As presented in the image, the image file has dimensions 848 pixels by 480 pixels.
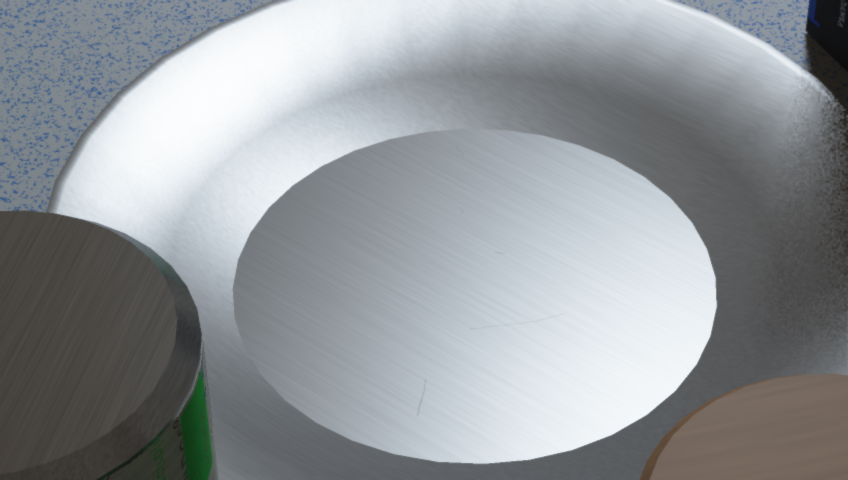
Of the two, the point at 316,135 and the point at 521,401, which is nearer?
the point at 521,401

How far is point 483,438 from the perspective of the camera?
1.692 ft

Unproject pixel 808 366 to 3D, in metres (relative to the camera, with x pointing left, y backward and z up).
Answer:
(-0.088, -0.514, -0.029)

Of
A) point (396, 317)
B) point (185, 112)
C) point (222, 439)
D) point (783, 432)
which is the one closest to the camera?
point (783, 432)

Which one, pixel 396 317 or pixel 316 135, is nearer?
pixel 396 317

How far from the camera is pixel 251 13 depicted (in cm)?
60.3

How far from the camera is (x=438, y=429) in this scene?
51.8cm

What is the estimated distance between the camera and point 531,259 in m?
0.560

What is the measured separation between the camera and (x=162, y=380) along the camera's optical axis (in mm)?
384

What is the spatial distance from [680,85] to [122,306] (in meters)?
0.236

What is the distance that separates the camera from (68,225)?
41.3cm

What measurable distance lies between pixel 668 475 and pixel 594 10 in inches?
9.88

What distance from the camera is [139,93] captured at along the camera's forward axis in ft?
1.900

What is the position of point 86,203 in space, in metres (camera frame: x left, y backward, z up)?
(0.083, -0.551, 0.009)

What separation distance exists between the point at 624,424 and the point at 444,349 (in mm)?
48

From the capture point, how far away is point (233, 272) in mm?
558
